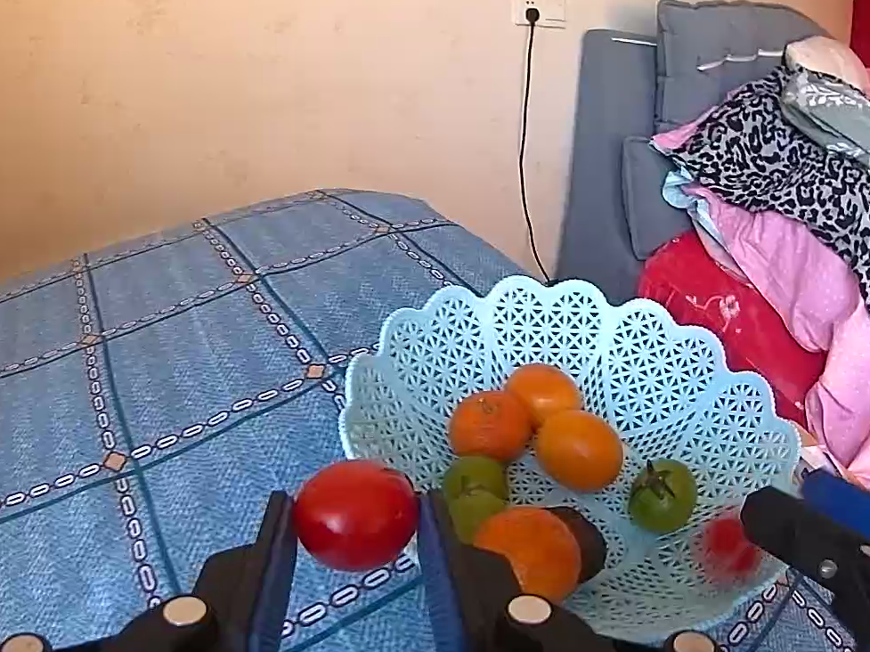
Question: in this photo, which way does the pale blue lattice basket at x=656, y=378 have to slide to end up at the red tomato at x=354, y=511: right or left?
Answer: Left.

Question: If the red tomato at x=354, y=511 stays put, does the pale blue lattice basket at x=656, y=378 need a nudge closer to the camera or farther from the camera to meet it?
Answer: Closer.

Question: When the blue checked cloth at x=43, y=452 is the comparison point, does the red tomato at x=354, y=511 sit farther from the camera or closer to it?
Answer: Closer.

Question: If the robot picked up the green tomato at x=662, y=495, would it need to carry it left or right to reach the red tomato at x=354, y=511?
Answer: Left.

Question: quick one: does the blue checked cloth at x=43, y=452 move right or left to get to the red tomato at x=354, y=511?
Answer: Right.

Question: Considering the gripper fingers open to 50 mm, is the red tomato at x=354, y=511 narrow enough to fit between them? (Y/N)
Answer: Y.

